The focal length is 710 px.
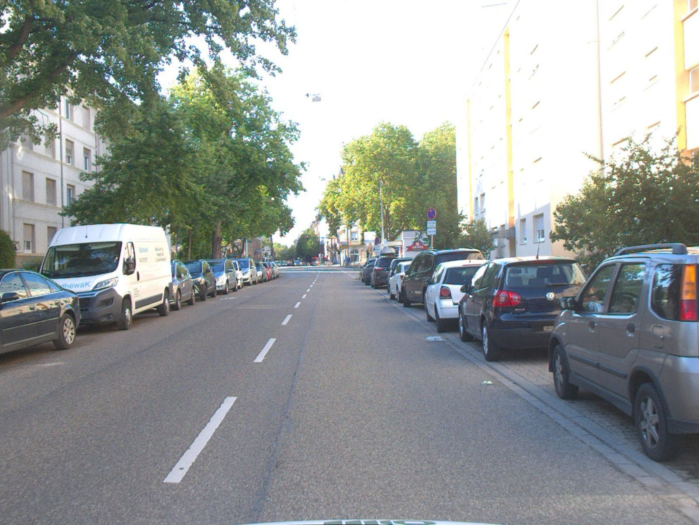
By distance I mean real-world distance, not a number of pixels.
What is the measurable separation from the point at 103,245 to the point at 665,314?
14.0 meters

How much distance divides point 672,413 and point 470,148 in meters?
59.5

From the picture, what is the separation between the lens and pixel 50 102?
2459 centimetres

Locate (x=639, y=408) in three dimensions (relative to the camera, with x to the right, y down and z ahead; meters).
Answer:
(2.35, 1.13, 5.76)

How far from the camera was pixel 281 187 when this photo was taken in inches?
2340

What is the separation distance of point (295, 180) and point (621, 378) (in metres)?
57.4

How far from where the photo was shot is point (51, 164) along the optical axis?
46100 millimetres

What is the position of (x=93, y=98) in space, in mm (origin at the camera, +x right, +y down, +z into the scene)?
(-9358, -5713, 25621)

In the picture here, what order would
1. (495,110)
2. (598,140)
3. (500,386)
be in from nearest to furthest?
(500,386), (598,140), (495,110)

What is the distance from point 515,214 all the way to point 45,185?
97.5 ft

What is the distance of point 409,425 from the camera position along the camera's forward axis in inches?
253

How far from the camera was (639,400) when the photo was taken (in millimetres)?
5773

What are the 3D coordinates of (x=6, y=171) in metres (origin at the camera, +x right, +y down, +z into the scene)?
(-19.59, -4.94, 40.10)

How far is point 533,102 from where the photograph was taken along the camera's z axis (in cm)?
3715

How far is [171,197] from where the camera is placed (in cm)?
3796

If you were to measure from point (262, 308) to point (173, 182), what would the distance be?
1817cm

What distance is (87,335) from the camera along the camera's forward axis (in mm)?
14713

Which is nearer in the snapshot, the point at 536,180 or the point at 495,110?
the point at 536,180

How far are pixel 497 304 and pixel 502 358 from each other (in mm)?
882

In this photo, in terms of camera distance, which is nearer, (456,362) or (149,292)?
(456,362)

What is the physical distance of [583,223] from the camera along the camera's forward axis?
28482 millimetres

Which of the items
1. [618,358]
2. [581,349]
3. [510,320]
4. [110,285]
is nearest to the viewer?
[618,358]

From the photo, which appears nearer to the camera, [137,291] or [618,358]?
[618,358]
